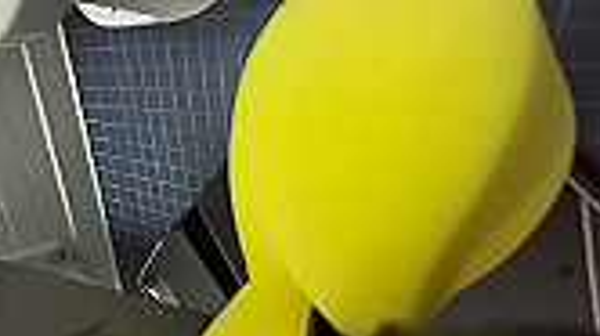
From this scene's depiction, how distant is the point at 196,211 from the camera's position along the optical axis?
528 millimetres

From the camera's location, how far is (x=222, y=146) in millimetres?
750

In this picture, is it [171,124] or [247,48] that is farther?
[171,124]

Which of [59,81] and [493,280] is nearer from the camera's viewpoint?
[493,280]

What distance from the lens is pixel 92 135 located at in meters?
0.998

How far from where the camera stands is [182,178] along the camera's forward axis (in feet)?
2.797

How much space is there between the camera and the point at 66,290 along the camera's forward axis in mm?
227

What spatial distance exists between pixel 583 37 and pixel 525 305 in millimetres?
392

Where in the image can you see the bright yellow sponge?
(395, 157)

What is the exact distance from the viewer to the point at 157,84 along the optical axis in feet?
2.619

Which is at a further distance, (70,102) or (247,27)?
(70,102)

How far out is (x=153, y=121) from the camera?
0.842 m

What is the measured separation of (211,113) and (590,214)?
2.213 ft

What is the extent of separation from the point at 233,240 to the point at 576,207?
413mm

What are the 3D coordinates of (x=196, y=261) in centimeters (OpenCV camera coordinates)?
(-16.1, 14.7, 48.5)

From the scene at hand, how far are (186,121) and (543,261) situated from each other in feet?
2.433

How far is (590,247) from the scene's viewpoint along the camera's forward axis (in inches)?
9.07

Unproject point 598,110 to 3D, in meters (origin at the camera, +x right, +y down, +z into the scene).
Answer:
(0.416, -0.081, 0.449)
